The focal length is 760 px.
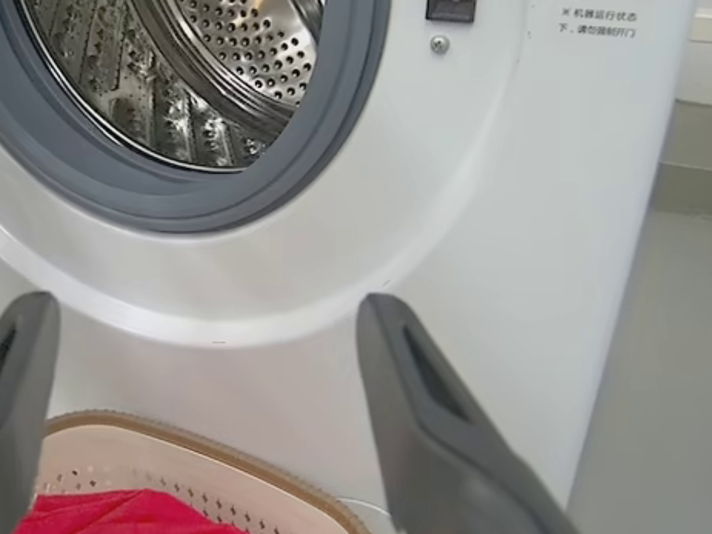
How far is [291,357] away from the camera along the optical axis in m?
0.492

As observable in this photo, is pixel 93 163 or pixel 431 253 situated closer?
pixel 431 253

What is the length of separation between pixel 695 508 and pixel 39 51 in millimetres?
695

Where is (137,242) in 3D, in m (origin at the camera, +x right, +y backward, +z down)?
(-0.157, -0.522, -0.018)

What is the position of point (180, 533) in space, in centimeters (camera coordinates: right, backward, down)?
(-12.1, -50.8, 18.4)

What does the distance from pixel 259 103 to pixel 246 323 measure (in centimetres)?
37.5

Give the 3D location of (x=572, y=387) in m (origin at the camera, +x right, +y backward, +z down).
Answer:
(0.109, -0.429, 0.063)

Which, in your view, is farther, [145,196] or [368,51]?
[145,196]

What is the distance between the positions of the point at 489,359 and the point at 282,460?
7.33 inches

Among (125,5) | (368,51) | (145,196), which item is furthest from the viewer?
(125,5)

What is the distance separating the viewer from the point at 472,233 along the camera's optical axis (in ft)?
1.325

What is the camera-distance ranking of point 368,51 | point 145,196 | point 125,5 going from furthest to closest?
point 125,5 > point 145,196 > point 368,51

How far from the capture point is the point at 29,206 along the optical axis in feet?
1.774

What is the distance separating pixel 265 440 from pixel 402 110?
0.858 ft

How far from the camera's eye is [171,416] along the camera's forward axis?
1.863ft

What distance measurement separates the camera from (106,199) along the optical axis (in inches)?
20.10

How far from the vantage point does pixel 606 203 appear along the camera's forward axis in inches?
14.73

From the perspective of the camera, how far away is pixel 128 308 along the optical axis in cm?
54.7

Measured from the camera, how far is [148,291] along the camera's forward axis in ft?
1.762

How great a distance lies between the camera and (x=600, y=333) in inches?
16.14

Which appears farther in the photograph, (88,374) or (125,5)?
(125,5)

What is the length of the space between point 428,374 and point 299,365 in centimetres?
40.1

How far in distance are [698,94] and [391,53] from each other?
1070 mm
